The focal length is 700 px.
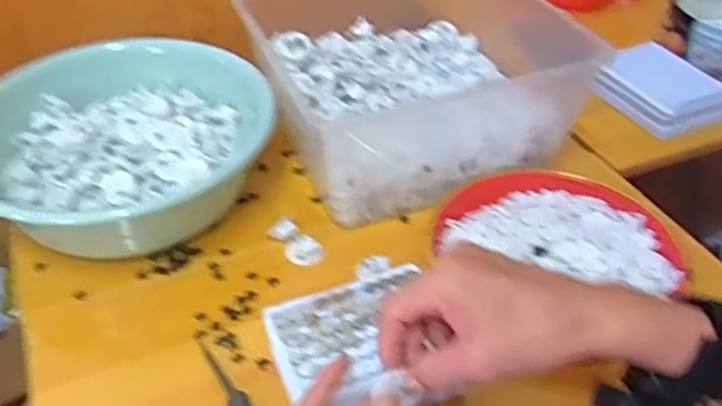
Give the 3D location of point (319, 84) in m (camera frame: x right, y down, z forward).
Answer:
(-0.046, -0.129, 0.762)

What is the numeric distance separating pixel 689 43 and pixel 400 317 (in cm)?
67.0

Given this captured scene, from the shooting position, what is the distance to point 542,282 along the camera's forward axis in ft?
1.304

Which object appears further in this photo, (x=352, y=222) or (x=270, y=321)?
(x=352, y=222)

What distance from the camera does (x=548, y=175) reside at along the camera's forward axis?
2.309 feet

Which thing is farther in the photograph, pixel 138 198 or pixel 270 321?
pixel 138 198

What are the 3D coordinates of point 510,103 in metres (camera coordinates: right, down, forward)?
(0.149, -0.099, 0.709)

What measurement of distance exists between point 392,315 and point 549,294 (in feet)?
0.298

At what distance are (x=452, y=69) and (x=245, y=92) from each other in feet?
0.806

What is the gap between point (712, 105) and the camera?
79.6 cm

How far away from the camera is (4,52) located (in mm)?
1032

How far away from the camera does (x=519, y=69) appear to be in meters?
0.992

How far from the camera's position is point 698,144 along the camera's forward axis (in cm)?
81.3

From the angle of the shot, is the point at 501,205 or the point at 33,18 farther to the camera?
the point at 33,18

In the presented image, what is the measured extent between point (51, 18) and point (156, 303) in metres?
0.633

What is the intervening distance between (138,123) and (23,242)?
0.523 ft

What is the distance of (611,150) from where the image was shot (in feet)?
2.680

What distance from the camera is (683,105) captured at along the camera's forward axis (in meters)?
0.795

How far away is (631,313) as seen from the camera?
38.5 cm

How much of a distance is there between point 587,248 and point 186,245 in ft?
1.213

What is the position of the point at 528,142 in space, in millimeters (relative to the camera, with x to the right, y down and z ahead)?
(166, -60, 708)

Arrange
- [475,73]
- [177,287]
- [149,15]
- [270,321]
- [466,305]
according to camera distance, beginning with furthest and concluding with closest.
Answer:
[149,15], [475,73], [177,287], [270,321], [466,305]

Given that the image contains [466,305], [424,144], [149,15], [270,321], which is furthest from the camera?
[149,15]
